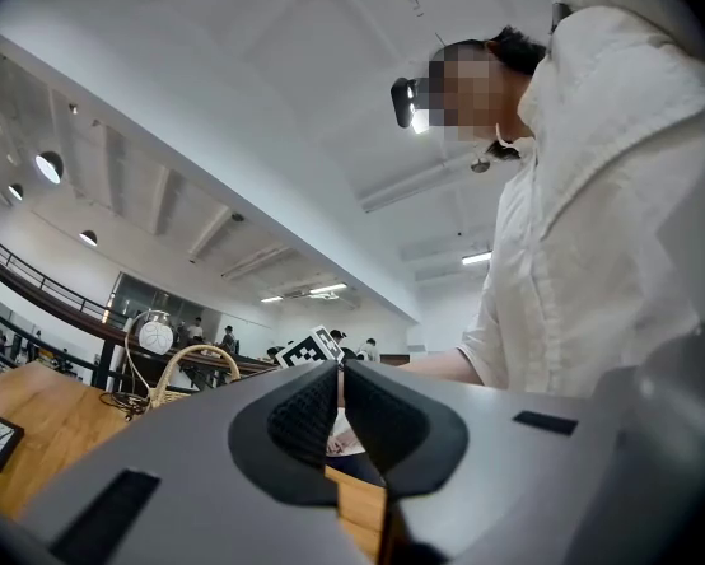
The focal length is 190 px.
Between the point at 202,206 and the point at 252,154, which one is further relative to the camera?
the point at 202,206

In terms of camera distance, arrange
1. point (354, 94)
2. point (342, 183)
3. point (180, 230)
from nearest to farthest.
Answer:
point (354, 94)
point (342, 183)
point (180, 230)

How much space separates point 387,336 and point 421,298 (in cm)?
125.8

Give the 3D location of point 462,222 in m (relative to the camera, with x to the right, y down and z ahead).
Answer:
(1.877, -0.995, 2.956)

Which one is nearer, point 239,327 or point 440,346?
point 440,346

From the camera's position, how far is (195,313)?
443.0 cm

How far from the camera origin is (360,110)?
1709mm

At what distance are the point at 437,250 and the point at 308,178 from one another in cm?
279.0

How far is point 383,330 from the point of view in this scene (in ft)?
15.82

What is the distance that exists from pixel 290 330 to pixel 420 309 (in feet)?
12.32

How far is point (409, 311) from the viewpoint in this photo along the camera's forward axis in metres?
3.79

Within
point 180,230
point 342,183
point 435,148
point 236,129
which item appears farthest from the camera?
point 180,230

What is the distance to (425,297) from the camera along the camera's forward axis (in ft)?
14.57

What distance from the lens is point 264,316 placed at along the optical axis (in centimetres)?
560.4

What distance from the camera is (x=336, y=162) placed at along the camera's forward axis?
7.657 ft

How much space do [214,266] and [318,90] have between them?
17.747ft

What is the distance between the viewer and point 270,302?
5788 millimetres

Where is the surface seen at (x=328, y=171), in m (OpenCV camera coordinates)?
(-0.296, -1.475, 2.288)

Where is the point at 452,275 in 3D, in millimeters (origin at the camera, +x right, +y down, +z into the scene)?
(2235, -136, 4088)

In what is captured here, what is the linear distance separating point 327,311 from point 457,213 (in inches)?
167.08

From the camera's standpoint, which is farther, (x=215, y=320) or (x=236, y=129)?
(x=215, y=320)

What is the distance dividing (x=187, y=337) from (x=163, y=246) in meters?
2.59

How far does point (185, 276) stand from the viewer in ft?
13.77
